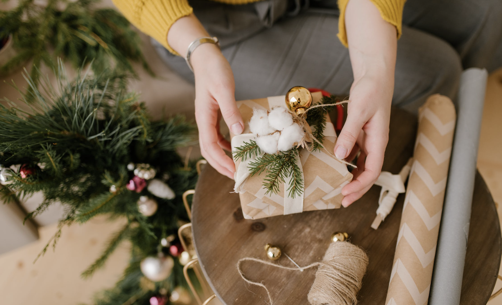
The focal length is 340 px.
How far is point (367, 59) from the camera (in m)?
0.481
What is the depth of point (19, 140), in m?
0.472
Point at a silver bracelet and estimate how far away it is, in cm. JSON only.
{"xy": [196, 44], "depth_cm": 49.3}
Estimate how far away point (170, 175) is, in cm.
69.4
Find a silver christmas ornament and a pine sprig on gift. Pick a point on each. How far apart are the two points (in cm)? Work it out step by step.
Silver christmas ornament: pixel (156, 267), depth ≈ 66.3 cm
Pine sprig on gift: pixel (319, 120), depth ≈ 45.1 cm
Gap in the image plane ≈ 38.8 cm
Depth gap = 66.3 − 45.1 = 21.2 cm
Total distance = √(gap in the image plane² + depth gap²) = √(38.8² + 21.2²) = 44.2 cm
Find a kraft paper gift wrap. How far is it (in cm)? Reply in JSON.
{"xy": [311, 163], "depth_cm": 42.8}
